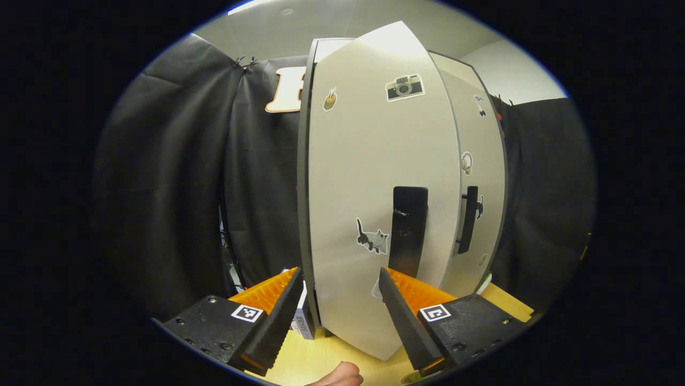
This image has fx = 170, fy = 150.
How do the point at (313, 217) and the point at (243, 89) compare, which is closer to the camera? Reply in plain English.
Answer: That's the point at (313, 217).
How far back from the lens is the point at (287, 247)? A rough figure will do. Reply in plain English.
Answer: 26 in.
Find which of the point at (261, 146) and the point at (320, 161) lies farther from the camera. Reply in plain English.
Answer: Probably the point at (261, 146).
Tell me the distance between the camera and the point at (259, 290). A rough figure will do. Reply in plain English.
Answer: 4 in, roughly.
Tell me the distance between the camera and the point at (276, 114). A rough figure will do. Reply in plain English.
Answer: I'd say 23 in.
